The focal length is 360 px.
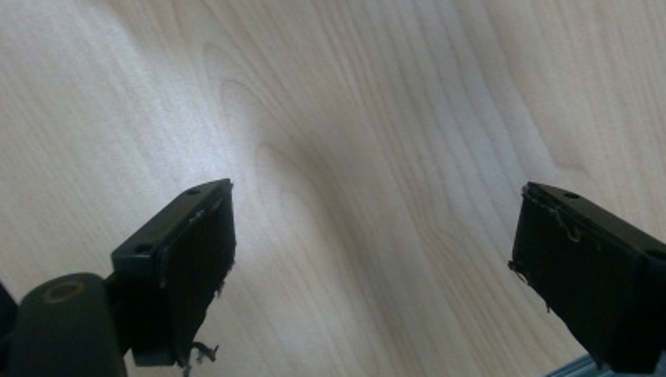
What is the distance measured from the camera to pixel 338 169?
0.511 feet

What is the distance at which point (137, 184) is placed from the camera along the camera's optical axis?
0.15 meters

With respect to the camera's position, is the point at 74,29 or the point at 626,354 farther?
the point at 74,29

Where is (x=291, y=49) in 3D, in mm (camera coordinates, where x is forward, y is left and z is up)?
(146, 17, 56)

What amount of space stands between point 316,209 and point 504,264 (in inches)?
3.68

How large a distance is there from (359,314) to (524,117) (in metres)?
0.12

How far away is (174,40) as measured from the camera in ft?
0.47

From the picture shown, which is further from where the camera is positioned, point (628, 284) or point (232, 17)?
point (232, 17)

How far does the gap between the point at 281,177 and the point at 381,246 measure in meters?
0.05

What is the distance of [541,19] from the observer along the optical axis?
0.493 feet

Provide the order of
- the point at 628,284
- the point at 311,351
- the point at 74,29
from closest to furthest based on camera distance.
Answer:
the point at 628,284 → the point at 74,29 → the point at 311,351

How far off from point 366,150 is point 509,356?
0.13 meters

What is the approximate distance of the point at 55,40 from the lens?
13.9cm

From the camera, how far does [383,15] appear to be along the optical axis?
0.478ft

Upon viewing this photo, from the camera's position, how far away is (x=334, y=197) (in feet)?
0.52

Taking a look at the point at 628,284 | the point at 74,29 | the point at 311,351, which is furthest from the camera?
the point at 311,351

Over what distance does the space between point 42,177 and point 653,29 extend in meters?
0.27

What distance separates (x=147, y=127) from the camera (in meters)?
0.15

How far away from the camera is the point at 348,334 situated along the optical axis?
0.17m

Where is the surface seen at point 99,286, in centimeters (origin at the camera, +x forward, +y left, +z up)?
(6.4, 4.1, -1.7)

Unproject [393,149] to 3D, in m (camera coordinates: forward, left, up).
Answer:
(0.156, -0.026, 0.017)

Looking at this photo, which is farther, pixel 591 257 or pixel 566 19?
pixel 566 19

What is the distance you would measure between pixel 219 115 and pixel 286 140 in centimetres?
2.9
